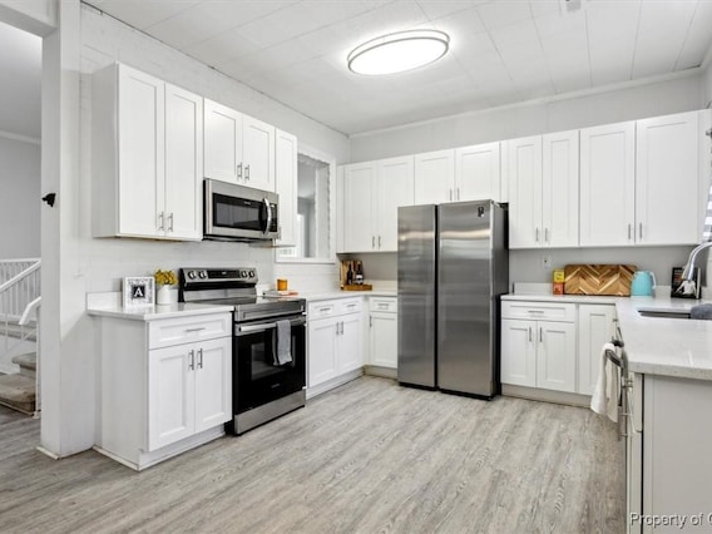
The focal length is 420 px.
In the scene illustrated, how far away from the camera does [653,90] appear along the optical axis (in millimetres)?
3747

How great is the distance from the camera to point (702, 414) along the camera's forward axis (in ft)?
3.60

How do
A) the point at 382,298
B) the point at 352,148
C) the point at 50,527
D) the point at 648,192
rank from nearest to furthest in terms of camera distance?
1. the point at 50,527
2. the point at 648,192
3. the point at 382,298
4. the point at 352,148

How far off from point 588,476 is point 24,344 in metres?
5.68

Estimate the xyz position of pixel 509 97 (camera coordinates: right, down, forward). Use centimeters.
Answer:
(153, -169, 416)

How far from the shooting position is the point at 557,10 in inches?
108

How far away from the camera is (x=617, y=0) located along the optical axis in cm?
263

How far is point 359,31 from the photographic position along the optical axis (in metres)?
3.03

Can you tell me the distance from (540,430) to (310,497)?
176 cm

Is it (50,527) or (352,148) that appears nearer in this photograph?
(50,527)

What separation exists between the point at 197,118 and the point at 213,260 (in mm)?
1134

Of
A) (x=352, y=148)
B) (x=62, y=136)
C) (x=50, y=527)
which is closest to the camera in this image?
(x=50, y=527)

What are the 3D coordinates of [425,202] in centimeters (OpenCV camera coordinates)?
(75, -69, 450)

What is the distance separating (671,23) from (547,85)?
3.62 ft

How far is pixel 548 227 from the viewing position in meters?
3.88

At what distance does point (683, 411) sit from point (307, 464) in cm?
198

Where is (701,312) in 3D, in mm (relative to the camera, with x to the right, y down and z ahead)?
(1915, 253, 2291)

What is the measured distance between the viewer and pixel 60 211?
2626 mm

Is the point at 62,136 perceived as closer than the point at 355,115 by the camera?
Yes

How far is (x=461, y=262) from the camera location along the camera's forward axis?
150 inches

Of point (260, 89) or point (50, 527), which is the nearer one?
point (50, 527)

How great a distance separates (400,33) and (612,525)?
126 inches

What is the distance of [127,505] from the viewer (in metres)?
2.08
